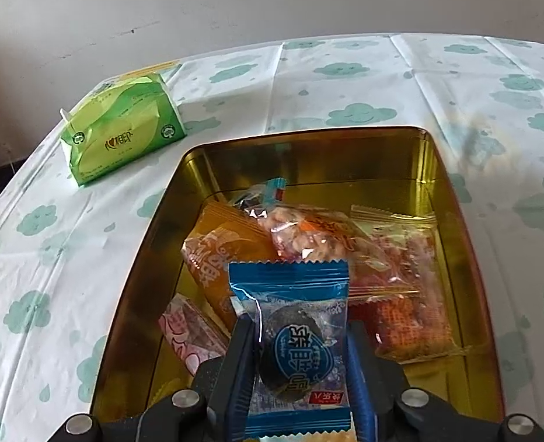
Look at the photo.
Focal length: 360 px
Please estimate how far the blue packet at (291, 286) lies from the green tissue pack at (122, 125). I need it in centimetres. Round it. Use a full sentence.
The segment joining the blue packet at (291, 286) and the green tissue pack at (122, 125) has a length of 31 centimetres.
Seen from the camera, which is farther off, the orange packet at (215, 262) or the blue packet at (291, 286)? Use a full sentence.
Seen from the camera, of the orange packet at (215, 262) and the blue packet at (291, 286) the further one is the orange packet.
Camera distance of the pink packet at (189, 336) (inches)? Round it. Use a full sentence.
The pink packet at (189, 336) sits 7 inches from the camera.
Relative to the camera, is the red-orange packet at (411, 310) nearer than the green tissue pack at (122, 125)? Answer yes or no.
Yes.
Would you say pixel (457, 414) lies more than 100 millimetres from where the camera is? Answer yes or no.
No.
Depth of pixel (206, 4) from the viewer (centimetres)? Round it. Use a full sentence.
The z-distance from the camera to pixel (206, 4) is 108 centimetres.
